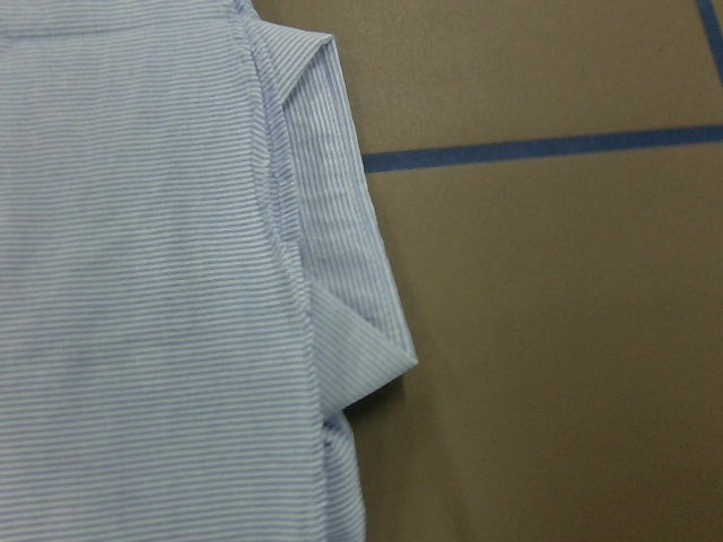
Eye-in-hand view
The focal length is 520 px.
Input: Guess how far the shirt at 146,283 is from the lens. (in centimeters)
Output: approx. 21.1cm
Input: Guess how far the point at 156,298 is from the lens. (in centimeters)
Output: approx. 21.0cm
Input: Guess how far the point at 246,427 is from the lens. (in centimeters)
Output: approx. 20.1cm
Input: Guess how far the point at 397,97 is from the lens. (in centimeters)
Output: approx. 25.7cm
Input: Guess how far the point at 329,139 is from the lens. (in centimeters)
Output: approx. 24.3cm
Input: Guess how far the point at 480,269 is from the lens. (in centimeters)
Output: approx. 24.0cm
